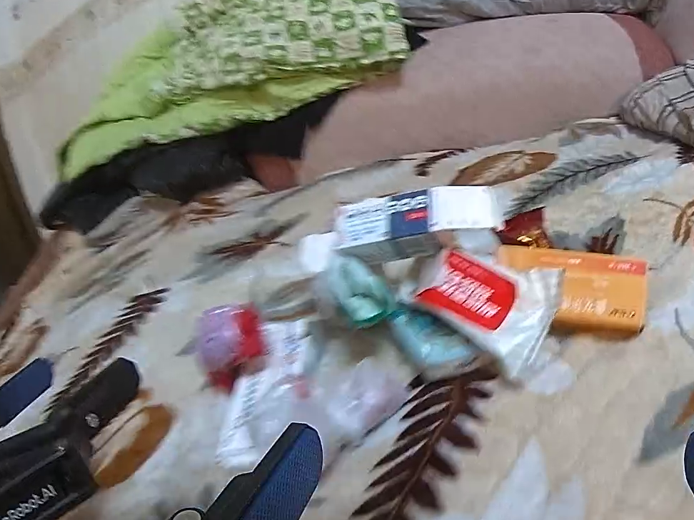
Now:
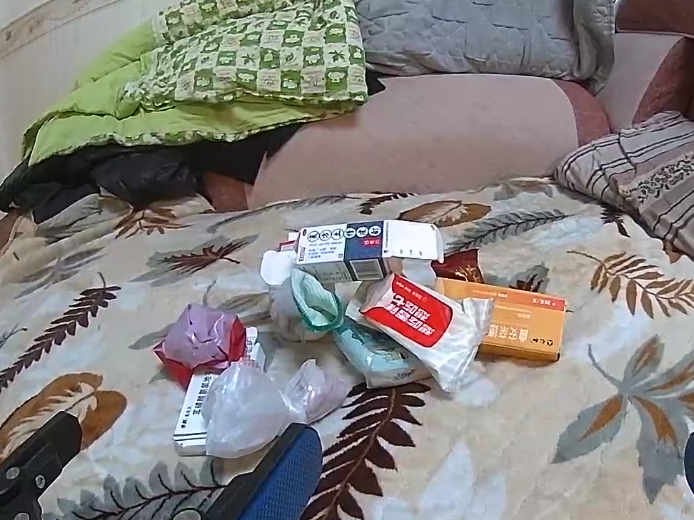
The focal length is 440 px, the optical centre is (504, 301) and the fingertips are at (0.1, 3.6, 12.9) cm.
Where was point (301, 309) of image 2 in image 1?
[342, 301]
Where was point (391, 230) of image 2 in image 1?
[438, 200]
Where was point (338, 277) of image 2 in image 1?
[384, 258]
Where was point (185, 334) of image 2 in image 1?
[222, 339]
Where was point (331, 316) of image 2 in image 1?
[380, 303]
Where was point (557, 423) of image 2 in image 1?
[642, 413]
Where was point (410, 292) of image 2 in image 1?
[468, 268]
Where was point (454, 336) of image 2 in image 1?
[521, 315]
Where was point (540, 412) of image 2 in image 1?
[622, 400]
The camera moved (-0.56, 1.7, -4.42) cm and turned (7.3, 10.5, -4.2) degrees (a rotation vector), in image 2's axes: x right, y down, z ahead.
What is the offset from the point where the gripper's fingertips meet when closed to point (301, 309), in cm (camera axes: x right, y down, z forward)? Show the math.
Same point in image 1: (342, 301)
Lens distortion: too large to triangulate
Depth by eye ≈ 27.4 cm
Right of the camera ≈ -13.7 cm
Down from the camera ≈ 0.5 cm
Offset = (right, down, depth) − fingertips = (-13.7, 0.5, 27.4) − (0.1, 3.6, 12.9) = (-13.8, -3.1, 14.5) cm
Would closing now pinch that exact spot? no
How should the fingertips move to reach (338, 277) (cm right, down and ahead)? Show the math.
Same point in image 1: (384, 258)
Lens distortion: too large to triangulate
Depth by eye ≈ 31.2 cm
Right of the camera ≈ -12.4 cm
Down from the camera ≈ -1.8 cm
Offset = (right, down, depth) − fingertips = (-12.4, -1.8, 31.2) − (0.1, 3.6, 12.9) = (-12.5, -5.4, 18.3) cm
Would closing now pinch that exact spot? no
